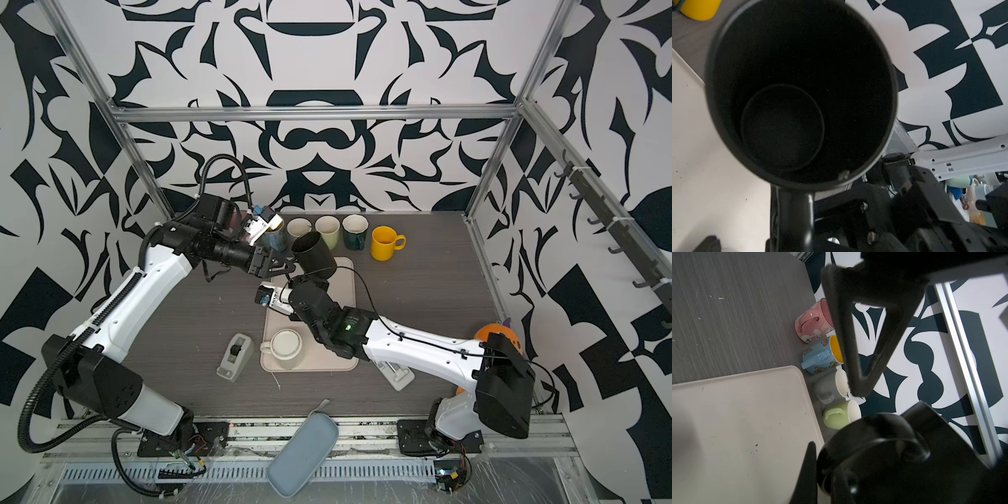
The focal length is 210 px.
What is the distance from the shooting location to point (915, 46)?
2.310 ft

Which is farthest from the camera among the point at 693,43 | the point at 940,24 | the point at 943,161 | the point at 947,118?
the point at 947,118

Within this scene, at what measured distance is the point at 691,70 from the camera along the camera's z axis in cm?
32.1

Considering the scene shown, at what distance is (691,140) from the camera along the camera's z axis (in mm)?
299

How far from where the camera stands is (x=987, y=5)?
0.605 meters

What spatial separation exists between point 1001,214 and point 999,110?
64.0 cm

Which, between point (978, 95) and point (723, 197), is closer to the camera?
point (723, 197)

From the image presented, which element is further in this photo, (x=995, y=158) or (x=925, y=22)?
(x=925, y=22)

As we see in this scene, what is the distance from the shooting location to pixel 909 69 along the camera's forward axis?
0.751 m

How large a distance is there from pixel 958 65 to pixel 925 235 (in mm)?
682

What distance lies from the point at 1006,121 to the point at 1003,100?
7.3 centimetres

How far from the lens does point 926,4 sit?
2.072 feet

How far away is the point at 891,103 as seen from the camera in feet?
0.304

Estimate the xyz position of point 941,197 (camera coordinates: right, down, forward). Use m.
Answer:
(0.061, 0.043, 0.150)

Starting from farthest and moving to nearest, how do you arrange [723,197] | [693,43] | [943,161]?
[943,161] → [693,43] → [723,197]

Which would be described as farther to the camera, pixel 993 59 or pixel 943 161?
pixel 993 59

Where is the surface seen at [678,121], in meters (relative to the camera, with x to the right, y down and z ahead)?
(-0.257, -0.008, 0.291)

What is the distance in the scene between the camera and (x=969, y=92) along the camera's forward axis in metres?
0.746

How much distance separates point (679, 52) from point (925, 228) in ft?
1.371

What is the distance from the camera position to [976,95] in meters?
0.747

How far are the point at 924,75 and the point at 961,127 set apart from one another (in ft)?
0.739

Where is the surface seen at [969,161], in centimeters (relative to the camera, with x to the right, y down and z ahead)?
(23.3, 6.3, 45.5)

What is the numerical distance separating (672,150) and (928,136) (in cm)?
83.6
